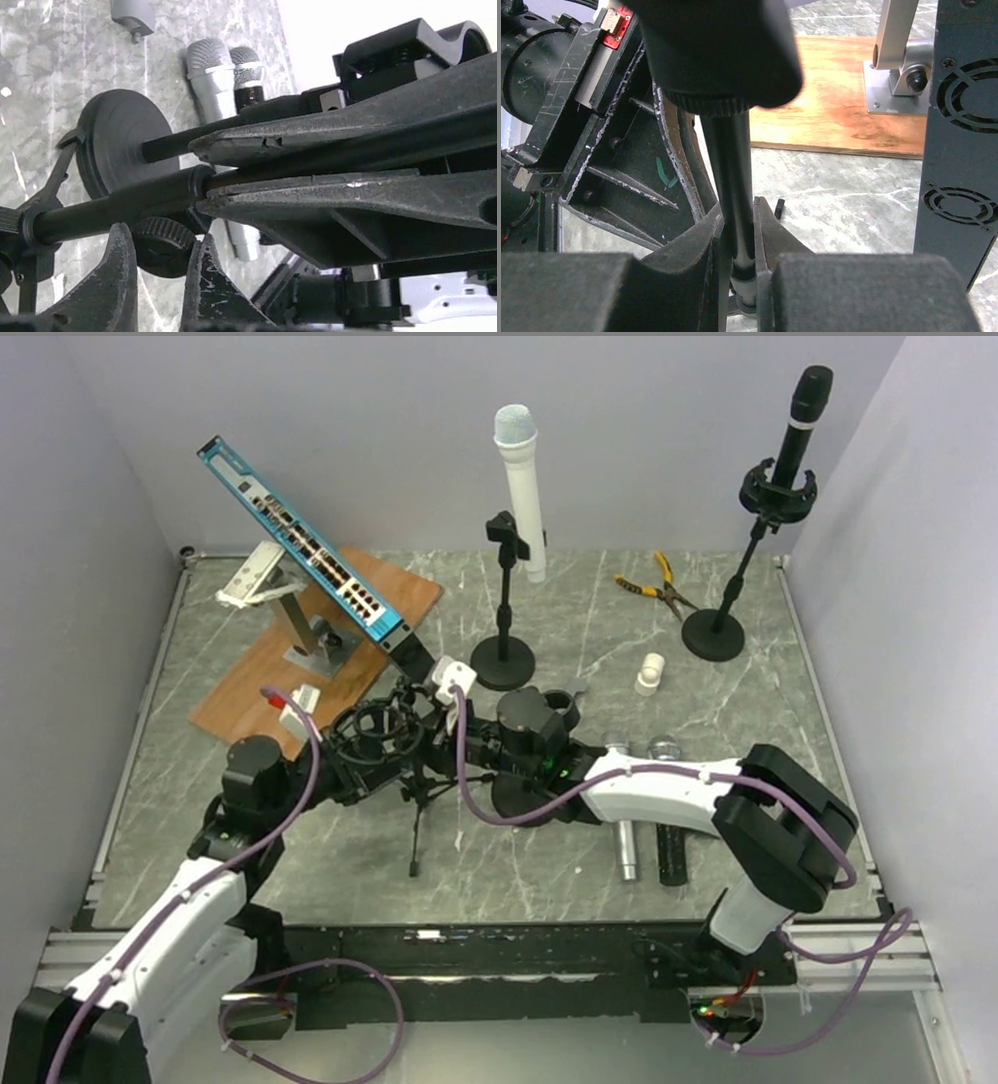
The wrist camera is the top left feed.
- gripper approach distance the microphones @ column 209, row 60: 29.0 centimeters
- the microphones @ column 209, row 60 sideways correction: Right 2.1 centimeters
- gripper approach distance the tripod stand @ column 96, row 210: 1.7 centimeters
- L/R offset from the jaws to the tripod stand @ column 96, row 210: Left 3.0 centimeters
